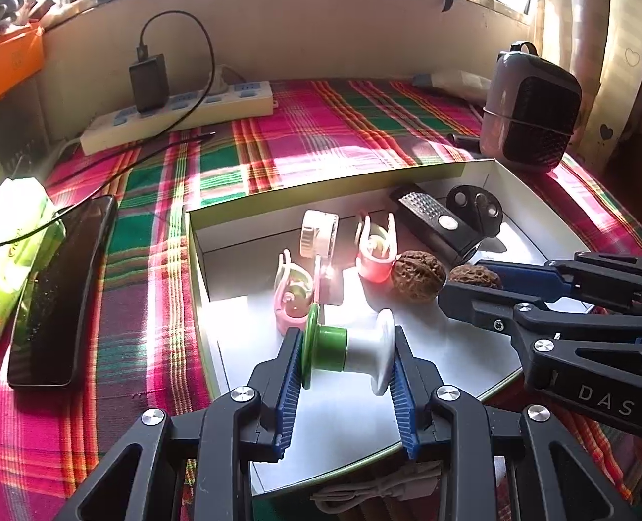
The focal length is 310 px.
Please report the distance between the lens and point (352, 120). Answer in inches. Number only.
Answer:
13.0
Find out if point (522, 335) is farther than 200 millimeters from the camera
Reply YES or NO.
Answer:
NO.
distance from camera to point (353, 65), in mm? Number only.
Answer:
441
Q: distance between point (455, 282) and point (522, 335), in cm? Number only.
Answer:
4.9
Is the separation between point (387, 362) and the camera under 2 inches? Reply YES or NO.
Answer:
NO.
